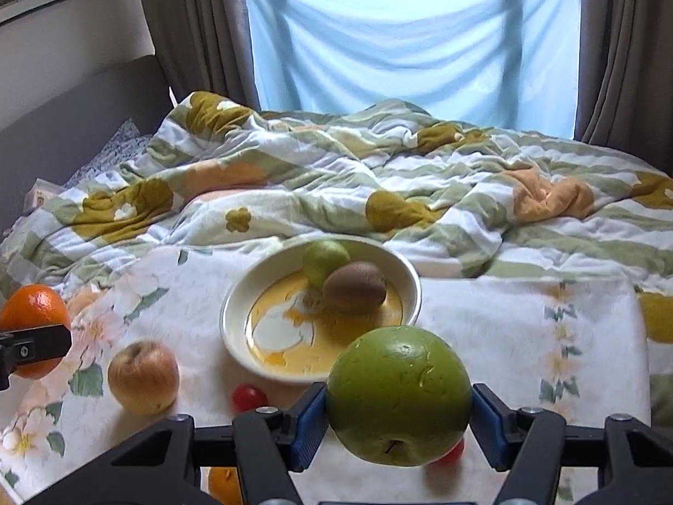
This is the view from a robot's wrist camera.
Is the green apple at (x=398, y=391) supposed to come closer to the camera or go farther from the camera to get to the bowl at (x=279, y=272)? farther
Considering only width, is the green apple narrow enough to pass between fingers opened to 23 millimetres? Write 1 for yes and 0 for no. 0
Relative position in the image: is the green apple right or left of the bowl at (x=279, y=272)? right
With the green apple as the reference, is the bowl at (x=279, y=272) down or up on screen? up
